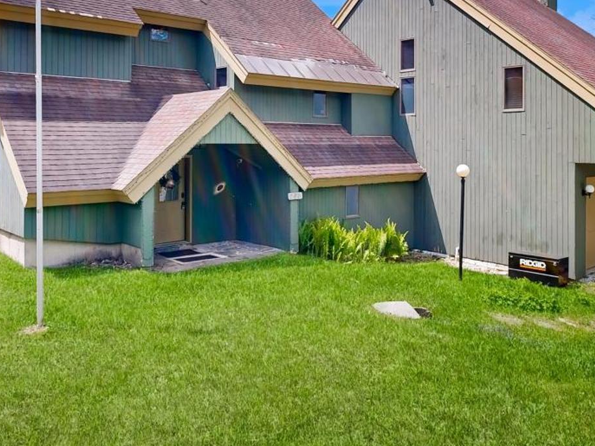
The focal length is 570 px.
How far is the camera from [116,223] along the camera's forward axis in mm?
12323

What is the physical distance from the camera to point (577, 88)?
1283 centimetres

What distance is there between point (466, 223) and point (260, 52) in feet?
24.1

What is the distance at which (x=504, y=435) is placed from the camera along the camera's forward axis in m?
5.86

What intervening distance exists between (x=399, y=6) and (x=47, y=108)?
10.4m

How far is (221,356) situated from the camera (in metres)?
7.40

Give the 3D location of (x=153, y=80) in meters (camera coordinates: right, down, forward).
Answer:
(-3.91, -3.91, 14.83)

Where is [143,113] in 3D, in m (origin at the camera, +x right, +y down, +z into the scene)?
(-3.84, -2.77, 13.69)

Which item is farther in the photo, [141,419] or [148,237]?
[148,237]

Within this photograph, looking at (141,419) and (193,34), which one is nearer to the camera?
(141,419)

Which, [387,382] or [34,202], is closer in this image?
[387,382]

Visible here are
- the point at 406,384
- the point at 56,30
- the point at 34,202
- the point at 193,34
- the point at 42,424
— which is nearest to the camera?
the point at 42,424

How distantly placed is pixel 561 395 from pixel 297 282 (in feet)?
17.5

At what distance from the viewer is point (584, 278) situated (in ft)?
45.8

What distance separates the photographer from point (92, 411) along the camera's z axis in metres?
5.91

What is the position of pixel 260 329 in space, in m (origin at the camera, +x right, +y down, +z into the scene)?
(-0.55, 1.47, 8.43)

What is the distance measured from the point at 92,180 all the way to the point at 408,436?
836 cm

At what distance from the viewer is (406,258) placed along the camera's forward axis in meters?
15.3

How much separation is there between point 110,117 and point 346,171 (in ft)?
20.0

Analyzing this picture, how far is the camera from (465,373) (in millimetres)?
7173

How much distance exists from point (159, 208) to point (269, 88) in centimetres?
449

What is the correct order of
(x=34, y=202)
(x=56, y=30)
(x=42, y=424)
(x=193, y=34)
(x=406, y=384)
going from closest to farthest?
(x=42, y=424)
(x=406, y=384)
(x=34, y=202)
(x=56, y=30)
(x=193, y=34)

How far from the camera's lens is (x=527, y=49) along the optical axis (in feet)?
44.0
